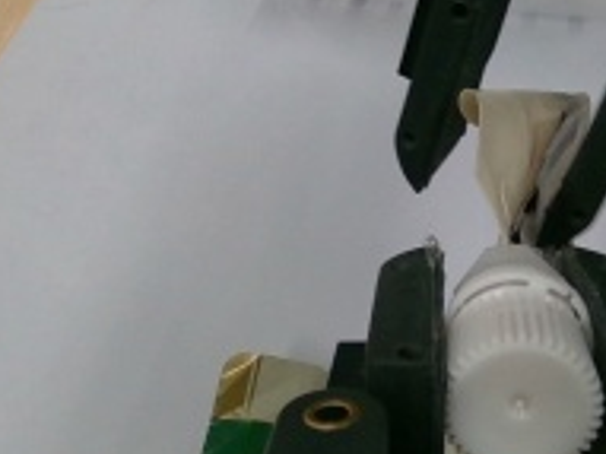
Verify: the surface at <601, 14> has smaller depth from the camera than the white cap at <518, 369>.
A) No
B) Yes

A)

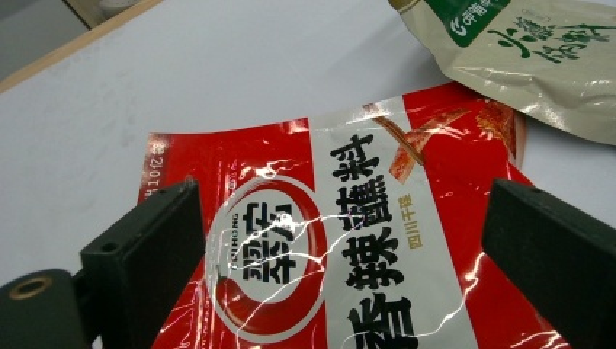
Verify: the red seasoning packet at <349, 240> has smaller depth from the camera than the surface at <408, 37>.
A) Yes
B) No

A)

